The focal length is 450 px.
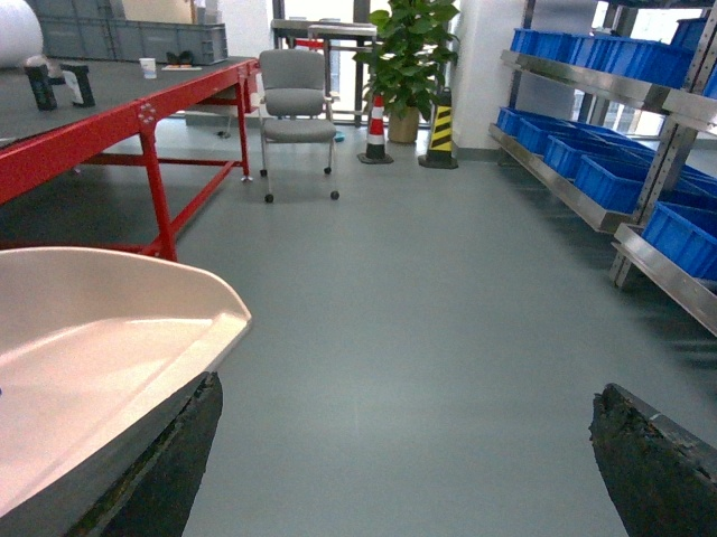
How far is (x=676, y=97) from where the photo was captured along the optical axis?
1.728 meters

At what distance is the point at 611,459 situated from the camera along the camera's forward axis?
0.312 feet

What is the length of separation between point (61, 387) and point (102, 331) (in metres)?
0.044

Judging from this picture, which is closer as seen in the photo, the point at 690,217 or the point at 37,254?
the point at 37,254

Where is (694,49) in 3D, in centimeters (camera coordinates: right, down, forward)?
(148.7, -104.1, 202.7)

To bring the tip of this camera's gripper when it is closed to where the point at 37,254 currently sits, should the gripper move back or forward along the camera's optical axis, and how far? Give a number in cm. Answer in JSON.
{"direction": "forward", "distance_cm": 17.3}

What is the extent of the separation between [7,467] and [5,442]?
0.018m

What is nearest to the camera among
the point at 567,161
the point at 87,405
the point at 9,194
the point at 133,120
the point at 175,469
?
the point at 175,469

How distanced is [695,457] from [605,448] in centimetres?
2.9

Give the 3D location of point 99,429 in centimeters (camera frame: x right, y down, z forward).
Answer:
(-12.4, 7.1, 20.6)

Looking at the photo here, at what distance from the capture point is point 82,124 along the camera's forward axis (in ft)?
4.467

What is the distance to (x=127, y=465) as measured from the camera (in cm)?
6.9

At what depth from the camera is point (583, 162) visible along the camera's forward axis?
244.6 cm

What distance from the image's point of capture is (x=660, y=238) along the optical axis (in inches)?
72.41

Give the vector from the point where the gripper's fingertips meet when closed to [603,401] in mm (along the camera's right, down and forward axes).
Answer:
(48, 7, 6)

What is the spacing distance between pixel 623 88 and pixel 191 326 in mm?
2317

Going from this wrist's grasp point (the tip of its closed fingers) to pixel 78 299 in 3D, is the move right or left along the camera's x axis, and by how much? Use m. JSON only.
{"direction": "left", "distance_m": 0.192}

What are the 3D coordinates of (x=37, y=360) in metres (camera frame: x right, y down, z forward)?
(-0.195, 0.049, 0.262)

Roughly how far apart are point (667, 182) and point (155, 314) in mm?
2234

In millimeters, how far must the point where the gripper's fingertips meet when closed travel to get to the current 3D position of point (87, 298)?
263

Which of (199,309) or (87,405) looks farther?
(199,309)

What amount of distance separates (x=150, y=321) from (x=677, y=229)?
6.579 ft

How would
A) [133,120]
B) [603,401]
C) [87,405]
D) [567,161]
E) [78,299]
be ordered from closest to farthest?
[603,401], [87,405], [78,299], [133,120], [567,161]

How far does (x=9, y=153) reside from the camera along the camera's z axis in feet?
3.584

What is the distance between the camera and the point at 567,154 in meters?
2.587

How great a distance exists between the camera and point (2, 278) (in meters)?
0.262

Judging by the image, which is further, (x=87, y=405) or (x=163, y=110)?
(x=163, y=110)
